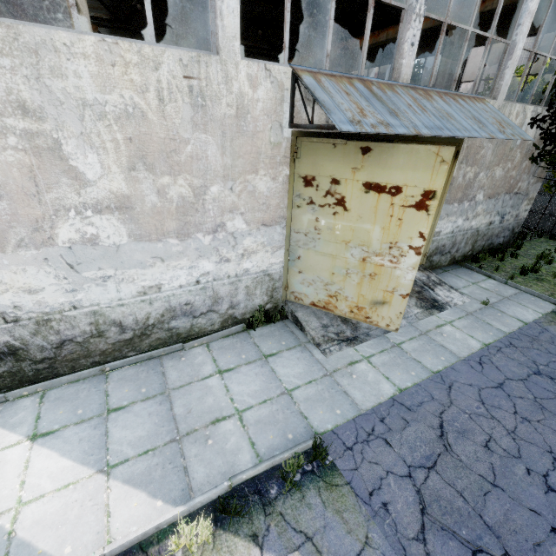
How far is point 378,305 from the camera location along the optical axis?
626cm

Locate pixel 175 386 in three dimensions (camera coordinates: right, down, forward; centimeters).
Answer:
(-197, 207, 531)

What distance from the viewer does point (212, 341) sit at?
21.1 ft

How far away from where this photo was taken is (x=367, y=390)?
17.7ft

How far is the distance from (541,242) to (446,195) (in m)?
9.14

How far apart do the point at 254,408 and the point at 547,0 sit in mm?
17004

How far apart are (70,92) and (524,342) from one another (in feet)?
33.8

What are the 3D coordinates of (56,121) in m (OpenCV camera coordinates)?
(-3.06, -2.17, 3.85)

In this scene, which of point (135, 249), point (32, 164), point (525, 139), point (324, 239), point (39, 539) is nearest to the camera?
point (39, 539)

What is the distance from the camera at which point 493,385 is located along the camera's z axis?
5656 mm

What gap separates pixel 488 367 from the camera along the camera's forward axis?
6.10 m

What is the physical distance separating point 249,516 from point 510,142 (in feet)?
40.6

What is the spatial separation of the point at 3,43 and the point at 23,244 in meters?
2.55

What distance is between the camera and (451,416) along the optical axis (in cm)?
498

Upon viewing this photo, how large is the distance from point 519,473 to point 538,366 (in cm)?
315

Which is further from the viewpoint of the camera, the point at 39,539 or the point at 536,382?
the point at 536,382

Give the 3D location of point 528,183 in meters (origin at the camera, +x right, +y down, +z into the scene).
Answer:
(9.90, -3.72, 10.98)

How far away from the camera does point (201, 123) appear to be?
15.4ft

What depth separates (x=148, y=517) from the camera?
3529 millimetres

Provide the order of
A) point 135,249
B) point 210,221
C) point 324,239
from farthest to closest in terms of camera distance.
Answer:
point 324,239
point 210,221
point 135,249

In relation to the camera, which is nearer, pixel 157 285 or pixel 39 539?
pixel 39 539

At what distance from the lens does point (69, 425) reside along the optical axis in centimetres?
455

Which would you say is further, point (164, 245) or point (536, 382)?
point (536, 382)
